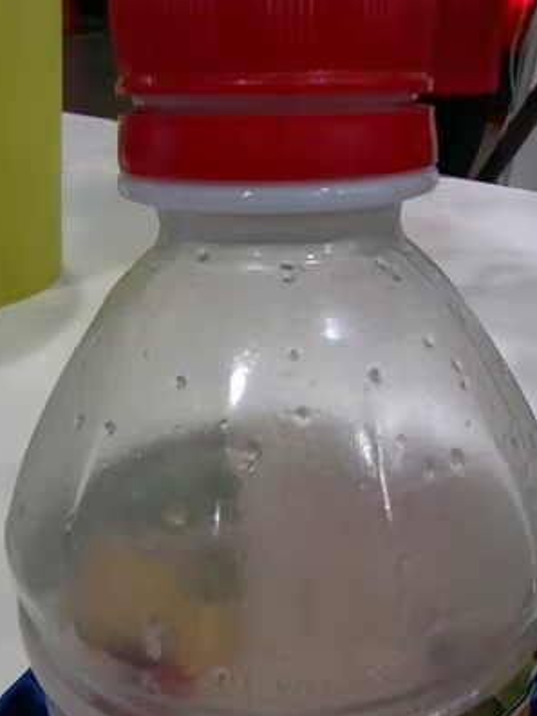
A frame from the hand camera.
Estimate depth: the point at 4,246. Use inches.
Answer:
about 18.0 in
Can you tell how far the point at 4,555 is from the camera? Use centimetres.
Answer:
about 28.4 cm
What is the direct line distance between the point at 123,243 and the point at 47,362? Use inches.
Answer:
about 7.5 in
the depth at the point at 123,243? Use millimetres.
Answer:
about 581 mm
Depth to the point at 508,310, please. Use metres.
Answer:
about 0.524 m
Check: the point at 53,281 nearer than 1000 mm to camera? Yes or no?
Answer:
yes
